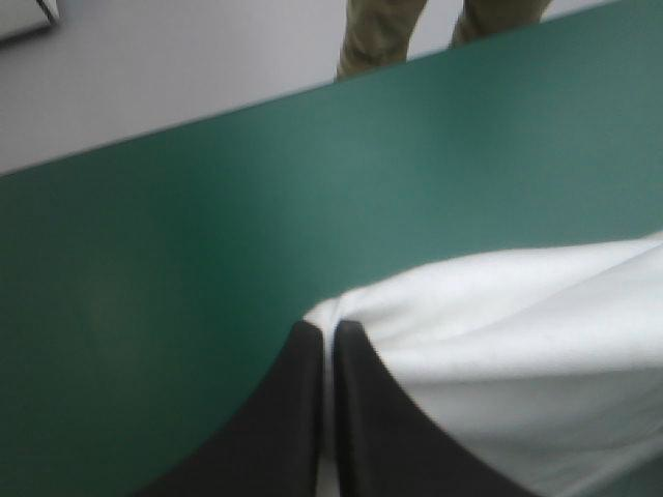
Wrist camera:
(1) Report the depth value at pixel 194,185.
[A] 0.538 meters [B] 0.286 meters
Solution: A
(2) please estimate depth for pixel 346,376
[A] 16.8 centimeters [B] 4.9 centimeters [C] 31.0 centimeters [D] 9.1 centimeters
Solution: D
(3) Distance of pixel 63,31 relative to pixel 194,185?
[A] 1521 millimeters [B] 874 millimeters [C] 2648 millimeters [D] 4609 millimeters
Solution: A
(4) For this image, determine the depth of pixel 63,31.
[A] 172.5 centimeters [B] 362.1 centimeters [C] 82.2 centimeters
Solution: A
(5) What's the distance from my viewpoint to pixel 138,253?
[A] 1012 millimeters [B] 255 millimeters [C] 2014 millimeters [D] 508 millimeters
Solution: D
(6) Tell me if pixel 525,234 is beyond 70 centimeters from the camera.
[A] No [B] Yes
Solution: A
